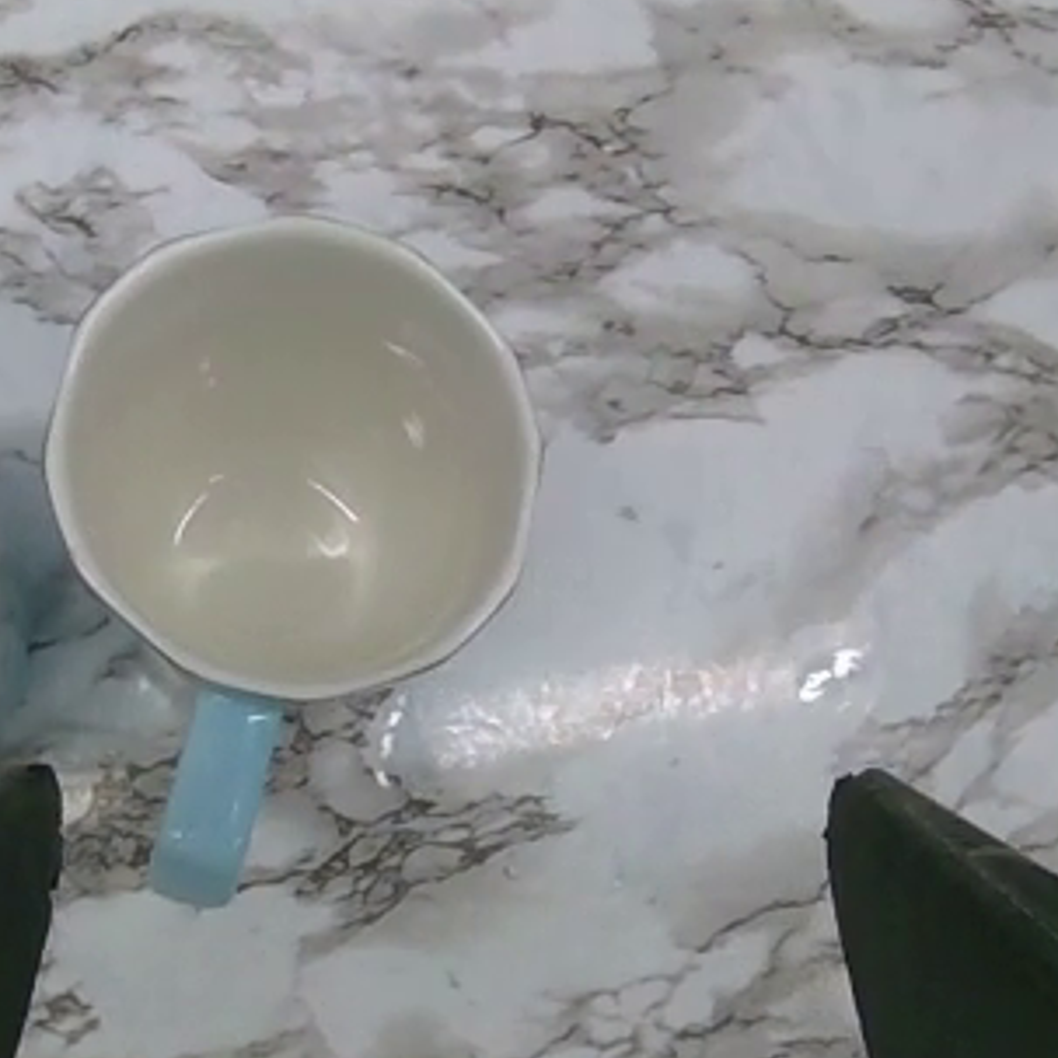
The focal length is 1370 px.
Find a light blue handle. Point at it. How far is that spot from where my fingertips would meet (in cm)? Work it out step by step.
Where the fingertips would meet: at (439, 804), depth: about 14.9 cm
Light blue handle: at (204, 832), depth: about 22.8 cm
Ahead = object depth - fingertip depth = 22.8 - 14.9 = 7.9 cm
Right of the fingertips: about -4.3 cm
Down from the fingertips: about 1.5 cm
Distance = sqrt(ahead^2 + right^2 + down^2) = sqrt(7.9^2 + (-4.3)^2 + 1.5^2) = 9.1 cm
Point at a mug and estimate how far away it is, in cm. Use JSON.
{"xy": [291, 438], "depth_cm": 27.2}
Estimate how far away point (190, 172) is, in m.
0.346
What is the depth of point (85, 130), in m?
0.341
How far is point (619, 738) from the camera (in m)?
0.351
